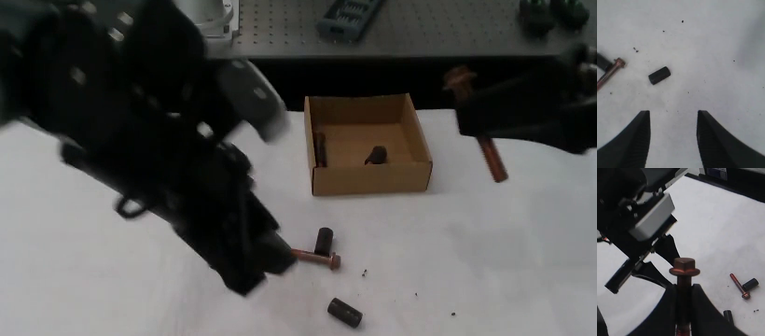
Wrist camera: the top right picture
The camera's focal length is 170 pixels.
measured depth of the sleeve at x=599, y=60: 10.2 inches
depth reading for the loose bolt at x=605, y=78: 10.1 inches
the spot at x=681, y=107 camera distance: 11.0 inches
